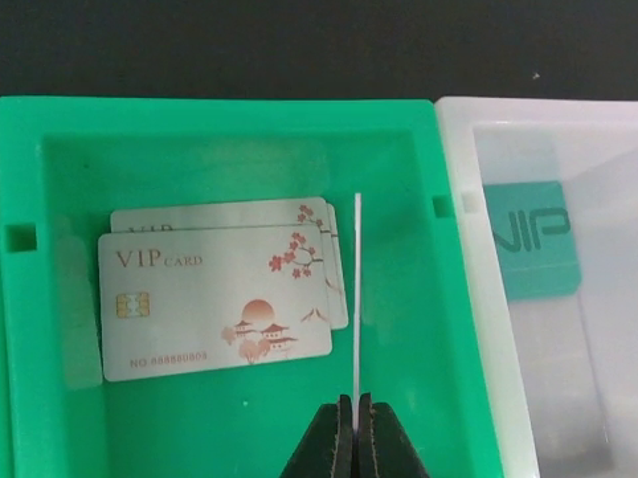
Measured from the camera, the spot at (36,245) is 13 cm away.
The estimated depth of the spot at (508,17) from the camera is 28 cm.
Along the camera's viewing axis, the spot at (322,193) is 22 cm out.
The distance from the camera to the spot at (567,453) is 24 cm.
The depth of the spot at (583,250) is 25 cm.
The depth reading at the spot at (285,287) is 21 cm.
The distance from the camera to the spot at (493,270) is 16 cm.
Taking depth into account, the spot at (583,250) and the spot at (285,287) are 15 cm apart.
